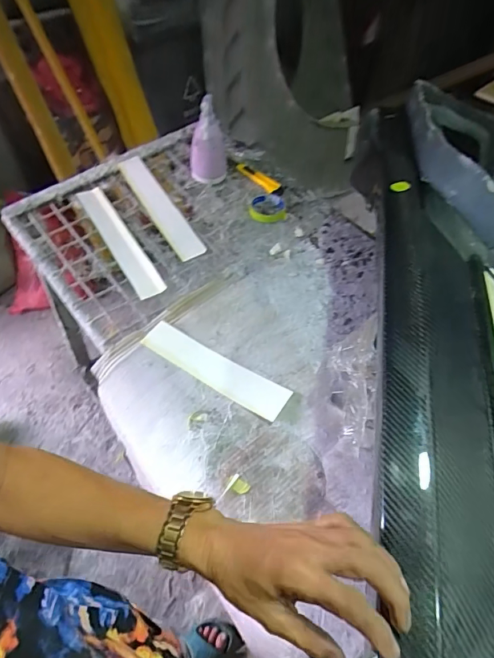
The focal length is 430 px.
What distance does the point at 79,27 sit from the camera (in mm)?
1400

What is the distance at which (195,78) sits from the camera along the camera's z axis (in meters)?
1.765

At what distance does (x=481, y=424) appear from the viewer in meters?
0.416

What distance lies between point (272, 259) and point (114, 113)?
1.089 metres

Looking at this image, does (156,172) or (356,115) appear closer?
(156,172)

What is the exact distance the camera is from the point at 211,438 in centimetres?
70.2

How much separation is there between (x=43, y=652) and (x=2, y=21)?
1.642m

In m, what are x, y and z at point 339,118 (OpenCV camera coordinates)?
(0.451, -1.026, 2.105)

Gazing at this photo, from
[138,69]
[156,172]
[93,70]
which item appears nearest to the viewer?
[156,172]

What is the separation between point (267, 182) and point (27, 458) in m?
0.857

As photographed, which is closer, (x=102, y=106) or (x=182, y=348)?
(x=182, y=348)

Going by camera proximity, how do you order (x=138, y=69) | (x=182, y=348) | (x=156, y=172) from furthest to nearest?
1. (x=138, y=69)
2. (x=156, y=172)
3. (x=182, y=348)

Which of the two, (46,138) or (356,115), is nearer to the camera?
(46,138)

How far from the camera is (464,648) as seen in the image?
32.6 cm

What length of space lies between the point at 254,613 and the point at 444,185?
1.781 ft

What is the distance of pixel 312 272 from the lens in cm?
90.1

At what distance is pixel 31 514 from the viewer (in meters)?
0.370

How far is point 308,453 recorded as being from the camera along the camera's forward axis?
27.21 inches

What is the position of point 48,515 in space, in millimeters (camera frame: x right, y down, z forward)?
(-170, 160, 371)

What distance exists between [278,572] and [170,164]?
1.047 metres

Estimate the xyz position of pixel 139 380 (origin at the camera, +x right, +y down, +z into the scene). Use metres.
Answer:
(-0.187, 0.090, 0.752)

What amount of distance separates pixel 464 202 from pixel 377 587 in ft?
1.574

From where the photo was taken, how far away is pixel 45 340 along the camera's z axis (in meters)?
1.669
